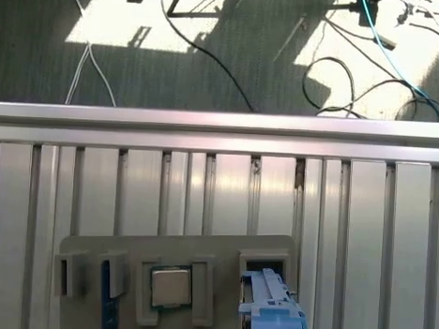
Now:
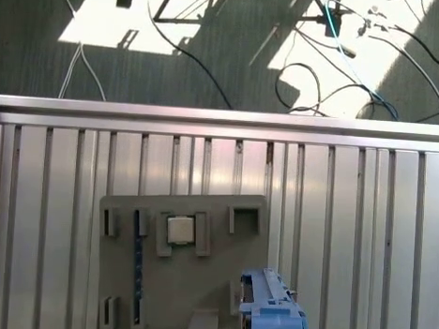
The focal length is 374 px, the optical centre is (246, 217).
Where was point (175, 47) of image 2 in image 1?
[191, 44]
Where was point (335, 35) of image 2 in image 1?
[371, 24]
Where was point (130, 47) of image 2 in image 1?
[142, 45]
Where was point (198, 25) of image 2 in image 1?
[216, 19]
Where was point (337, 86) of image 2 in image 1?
[373, 82]
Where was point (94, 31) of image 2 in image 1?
[103, 29]
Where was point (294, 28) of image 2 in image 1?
[323, 18]
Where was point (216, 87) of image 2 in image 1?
[235, 87]
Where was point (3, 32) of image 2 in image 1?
[8, 34]
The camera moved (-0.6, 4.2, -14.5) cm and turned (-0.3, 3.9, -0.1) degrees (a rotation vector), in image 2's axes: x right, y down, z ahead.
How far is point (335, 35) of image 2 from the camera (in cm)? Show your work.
Same point in image 1: (371, 24)
Lens distortion: small
Corrected for the turn = (371, 24) rotated by (0.3, -3.9, 0.1) degrees = (344, 26)
Disparity in x = 344 − 335 = 9 px, too small to triangulate
Depth ≈ 133.8 cm
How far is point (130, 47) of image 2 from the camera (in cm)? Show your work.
Same point in image 1: (142, 45)
Lens distortion: small
Corrected for the turn = (142, 45) rotated by (0.3, -3.9, 0.1) degrees = (114, 39)
Disparity in x = 114 − 130 = -16 px
Pixels from centre = 114 − 246 = -132 px
Depth = (focal length × move right − pixels from centre × move ahead) / disparity = (374 × (-0.6) − (-132) × (-14.5)) / (-16) = (-224.4 − 1914) / (-16) = -2138.4 / (-16) = 133.7 cm
